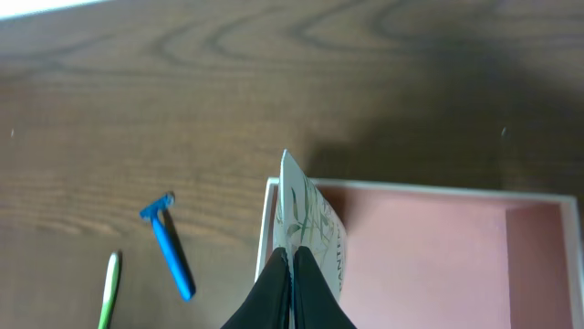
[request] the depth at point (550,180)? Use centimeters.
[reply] ~25.4 centimeters
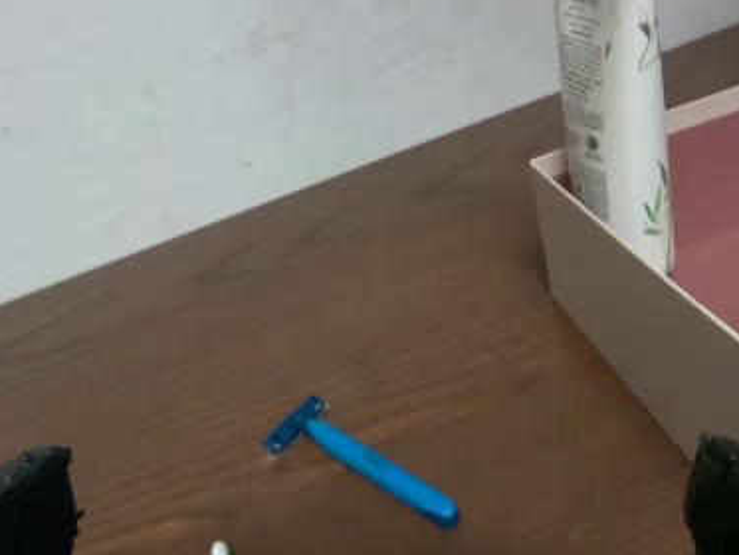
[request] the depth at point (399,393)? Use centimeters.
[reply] ~35.9 centimeters
